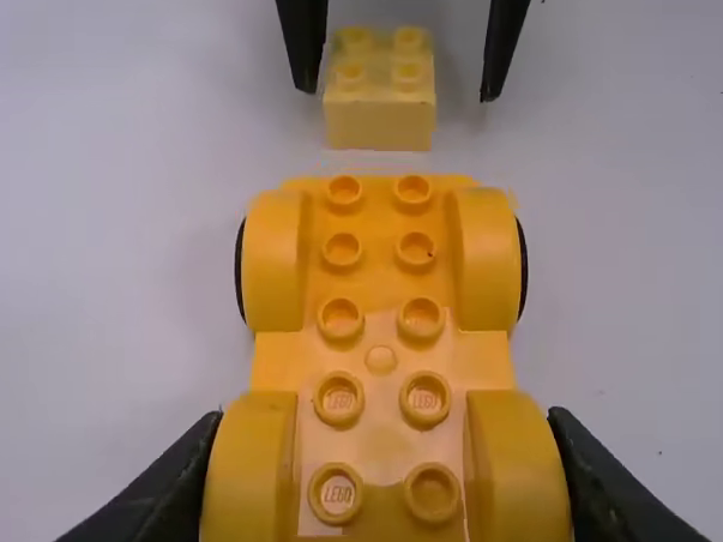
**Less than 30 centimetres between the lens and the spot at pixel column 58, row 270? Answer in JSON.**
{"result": true}

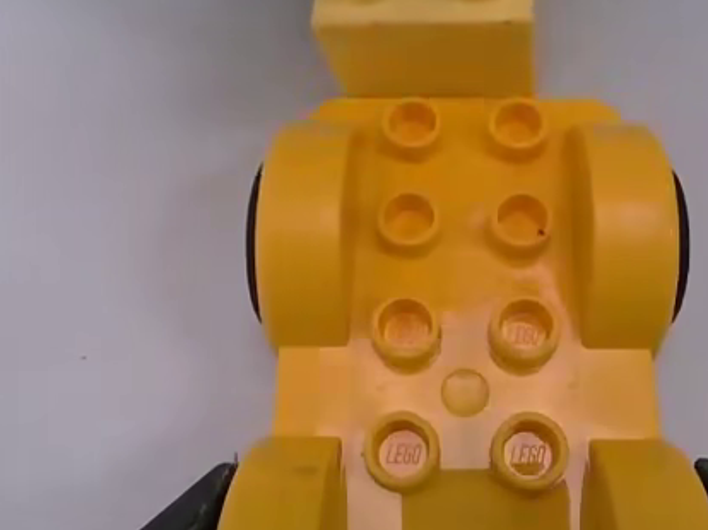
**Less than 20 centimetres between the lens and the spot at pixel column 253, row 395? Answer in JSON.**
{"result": true}

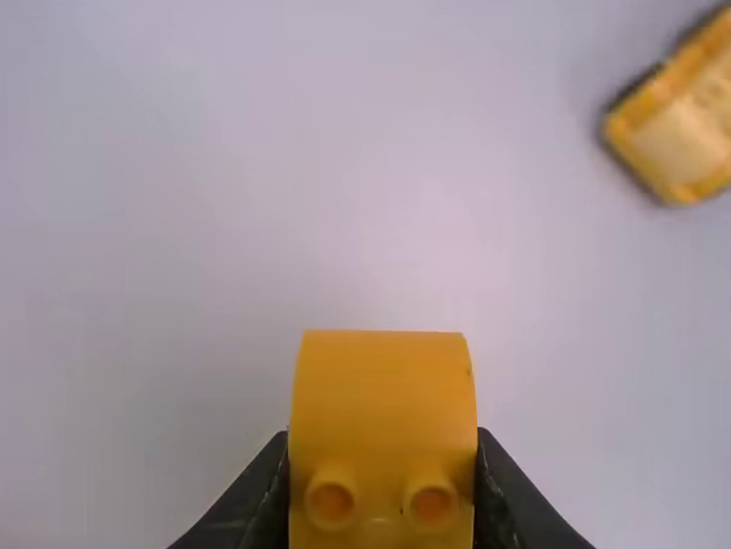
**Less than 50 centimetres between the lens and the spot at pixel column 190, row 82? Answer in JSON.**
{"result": true}

